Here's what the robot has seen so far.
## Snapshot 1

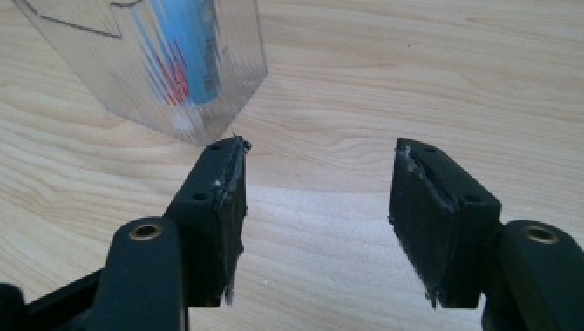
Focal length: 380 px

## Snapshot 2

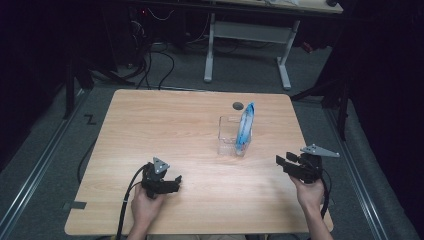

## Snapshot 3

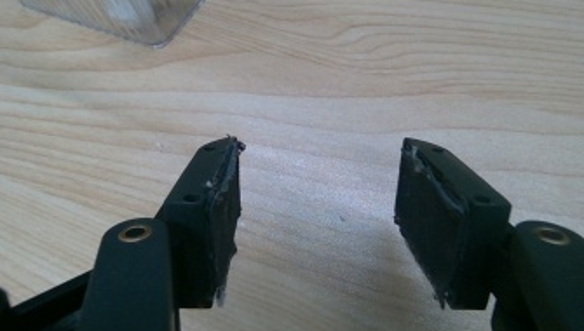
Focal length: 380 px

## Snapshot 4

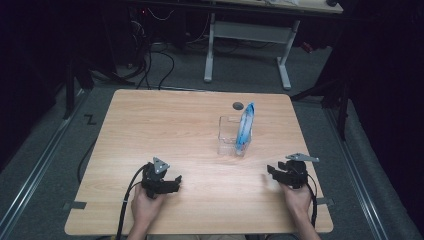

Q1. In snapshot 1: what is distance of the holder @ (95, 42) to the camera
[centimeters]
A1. Approximately 18.9 centimetres.

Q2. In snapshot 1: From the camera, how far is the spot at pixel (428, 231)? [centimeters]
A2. 8.3 centimetres from the camera.

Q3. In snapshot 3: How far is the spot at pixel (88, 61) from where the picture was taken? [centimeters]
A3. Somewhere near 17.2 centimetres.

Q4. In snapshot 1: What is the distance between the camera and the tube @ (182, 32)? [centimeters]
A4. 17.8 centimetres or so.

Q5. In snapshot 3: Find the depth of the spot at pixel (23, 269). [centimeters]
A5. I'd estimate 13.0 centimetres.

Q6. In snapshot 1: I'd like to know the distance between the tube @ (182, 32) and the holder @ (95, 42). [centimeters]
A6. That's roughly 4.9 centimetres.

